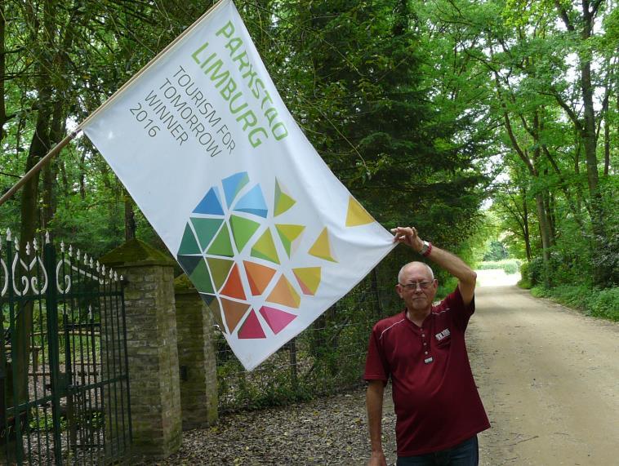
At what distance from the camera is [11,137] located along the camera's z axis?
19.9m

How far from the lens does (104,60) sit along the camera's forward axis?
8.04m

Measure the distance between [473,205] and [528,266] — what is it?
93.8ft

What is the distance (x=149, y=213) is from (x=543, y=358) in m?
11.6

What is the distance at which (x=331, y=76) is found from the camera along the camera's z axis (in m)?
13.0

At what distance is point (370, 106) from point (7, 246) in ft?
31.7

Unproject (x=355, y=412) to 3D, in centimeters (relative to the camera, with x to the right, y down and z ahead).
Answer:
(71, 278, 997)

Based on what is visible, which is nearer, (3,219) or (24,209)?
(24,209)

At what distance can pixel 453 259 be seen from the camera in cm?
368

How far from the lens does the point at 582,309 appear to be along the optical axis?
2397 centimetres

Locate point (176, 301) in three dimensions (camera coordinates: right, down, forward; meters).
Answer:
(-1.95, 1.01, 9.48)

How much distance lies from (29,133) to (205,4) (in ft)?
45.5

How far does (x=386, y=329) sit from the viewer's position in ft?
12.2

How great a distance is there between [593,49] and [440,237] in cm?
1066

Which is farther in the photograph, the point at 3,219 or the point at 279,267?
the point at 3,219

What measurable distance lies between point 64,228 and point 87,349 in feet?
48.4

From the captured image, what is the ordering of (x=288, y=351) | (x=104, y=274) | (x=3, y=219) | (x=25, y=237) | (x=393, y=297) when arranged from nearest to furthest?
(x=104, y=274), (x=25, y=237), (x=288, y=351), (x=393, y=297), (x=3, y=219)

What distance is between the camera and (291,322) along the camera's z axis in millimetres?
3828

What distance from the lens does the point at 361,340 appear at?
12.3 metres

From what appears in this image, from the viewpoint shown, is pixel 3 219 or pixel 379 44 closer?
pixel 379 44

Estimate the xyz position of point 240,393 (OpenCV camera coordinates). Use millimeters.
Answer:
(-1125, 2623, 10508)

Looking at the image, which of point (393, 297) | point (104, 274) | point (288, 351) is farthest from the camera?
point (393, 297)

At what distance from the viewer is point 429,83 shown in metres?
20.7
